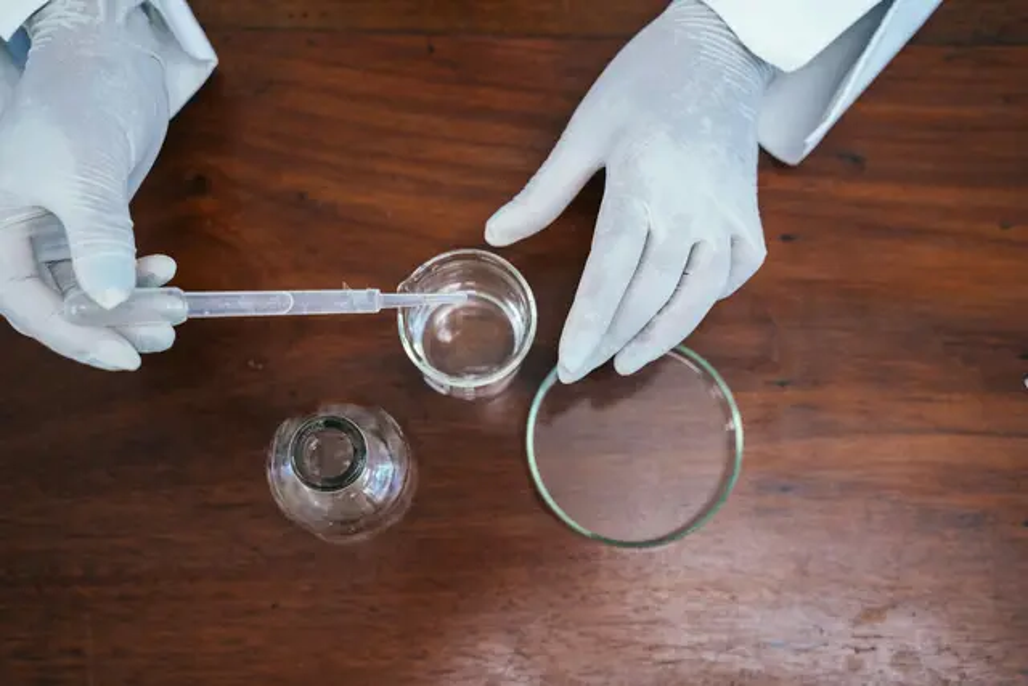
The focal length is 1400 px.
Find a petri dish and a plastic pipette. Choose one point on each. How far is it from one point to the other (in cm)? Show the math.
Petri dish: pixel (636, 450), depth ≈ 55.2 cm
Plastic pipette: pixel (241, 304), depth ≈ 53.3 cm
Difference across the image ≈ 16.2 cm
Depth difference = 55.2 − 53.3 = 1.9 cm
Straight-line distance = √(difference across the image² + depth difference²) = √(16.2² + 1.9²) = 16.3 cm
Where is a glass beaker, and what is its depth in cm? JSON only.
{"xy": [469, 325], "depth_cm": 56.3}
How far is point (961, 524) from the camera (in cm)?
54.3
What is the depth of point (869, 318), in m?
0.56
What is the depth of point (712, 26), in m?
0.56
